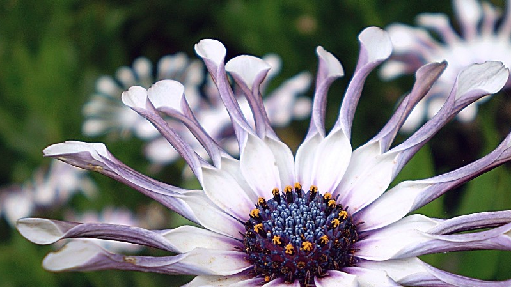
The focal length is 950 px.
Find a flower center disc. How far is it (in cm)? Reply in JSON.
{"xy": [299, 236], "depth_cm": 11.7}
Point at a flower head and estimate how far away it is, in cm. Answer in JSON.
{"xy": [309, 234], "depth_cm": 11.7}
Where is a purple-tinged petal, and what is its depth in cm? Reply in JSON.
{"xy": [449, 180], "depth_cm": 10.8}
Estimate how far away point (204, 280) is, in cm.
10.6
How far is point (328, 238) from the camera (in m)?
0.115
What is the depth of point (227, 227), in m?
0.117
